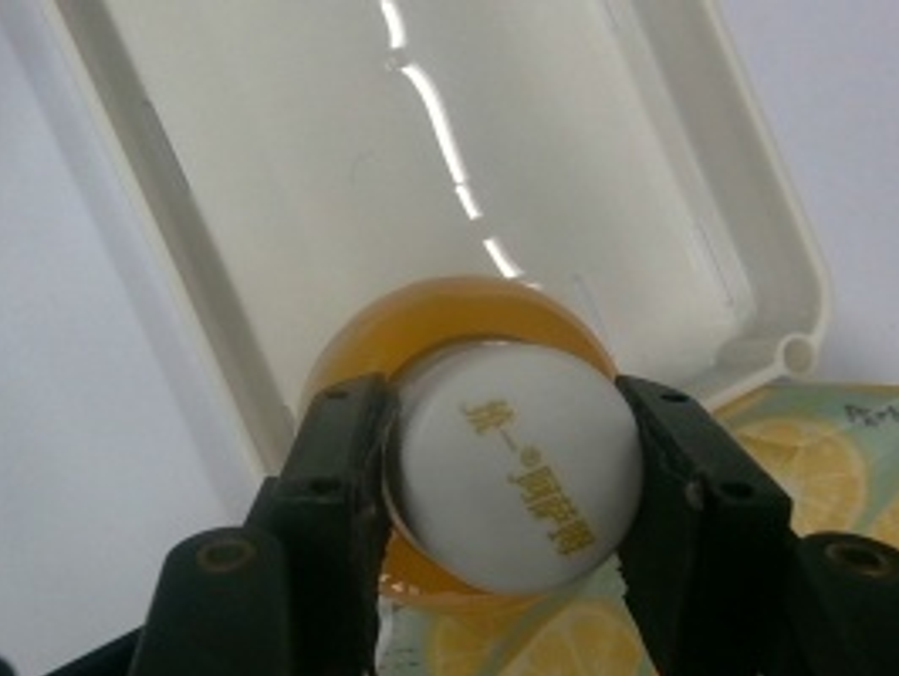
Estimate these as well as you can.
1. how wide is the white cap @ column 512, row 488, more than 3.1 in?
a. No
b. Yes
a. No
